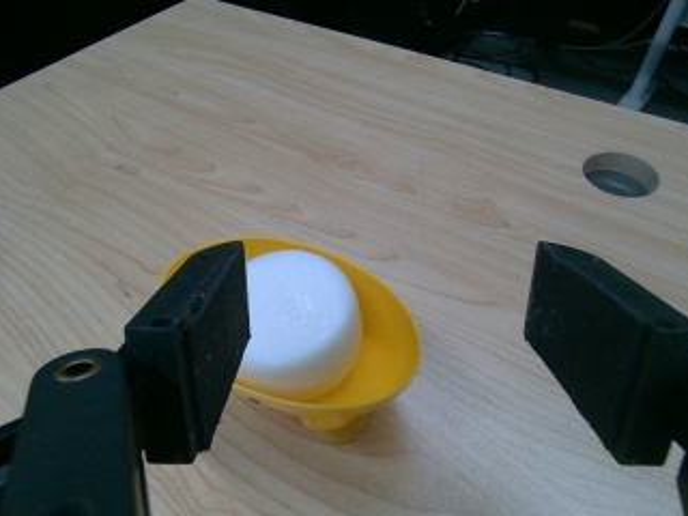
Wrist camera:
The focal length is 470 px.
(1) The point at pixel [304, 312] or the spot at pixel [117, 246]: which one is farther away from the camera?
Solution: the spot at pixel [117, 246]
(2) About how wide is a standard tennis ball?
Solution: A standard tennis ball is about 6.7 centimetres across.
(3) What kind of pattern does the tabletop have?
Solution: Light wood grain
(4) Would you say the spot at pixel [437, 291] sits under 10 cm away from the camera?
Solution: nope
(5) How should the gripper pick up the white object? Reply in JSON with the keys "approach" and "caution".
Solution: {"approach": "Come down from above and close the fingers gently on opposite sides of it", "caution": "It looks smooth and may slip, and the rim around it should not be knocked"}
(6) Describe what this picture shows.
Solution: Two dark gripper fingers are open above a light wooden table, where a smooth, rounded white object sits in a yellow oval dish with a small foot.
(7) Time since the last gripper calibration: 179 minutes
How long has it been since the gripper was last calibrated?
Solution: 179 minutes
